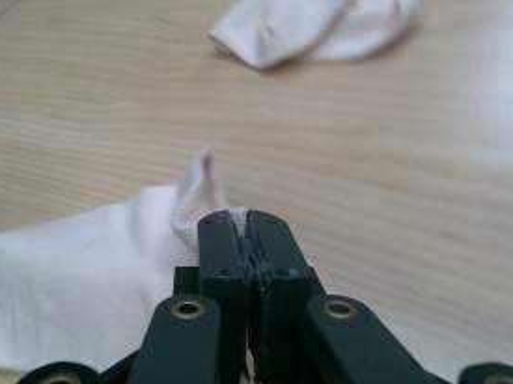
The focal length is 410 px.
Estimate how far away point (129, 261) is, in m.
0.168
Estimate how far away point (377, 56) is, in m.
0.213
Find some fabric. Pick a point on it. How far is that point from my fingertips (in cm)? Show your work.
Where the fingertips would meet: at (238, 247), depth ~ 11.2 cm
Fabric: at (275, 32), depth ~ 22.4 cm
Ahead = object depth - fingertip depth = 22.4 - 11.2 = 11.2 cm
Right of the fingertips ~ 2.9 cm
Down from the fingertips ~ -11.2 cm
Distance = sqrt(ahead**2 + right**2 + down**2) = sqrt(11.2**2 + 2.9**2 + (-11.2)**2) = 16.1 cm
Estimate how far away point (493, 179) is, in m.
0.154
